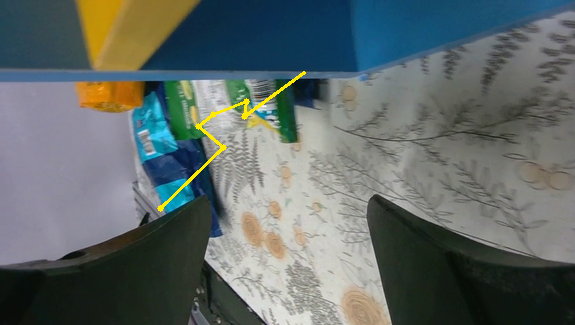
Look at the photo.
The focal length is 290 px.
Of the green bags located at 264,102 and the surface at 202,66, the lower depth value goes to the surface at 202,66.
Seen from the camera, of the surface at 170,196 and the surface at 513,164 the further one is the surface at 170,196.
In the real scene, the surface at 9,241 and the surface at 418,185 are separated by 77 centimeters, point to point.
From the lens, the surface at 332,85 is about 20 centimeters away.
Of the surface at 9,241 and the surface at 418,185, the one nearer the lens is the surface at 418,185.
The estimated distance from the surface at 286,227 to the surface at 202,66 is 19 centimeters.
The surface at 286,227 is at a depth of 27 centimeters.
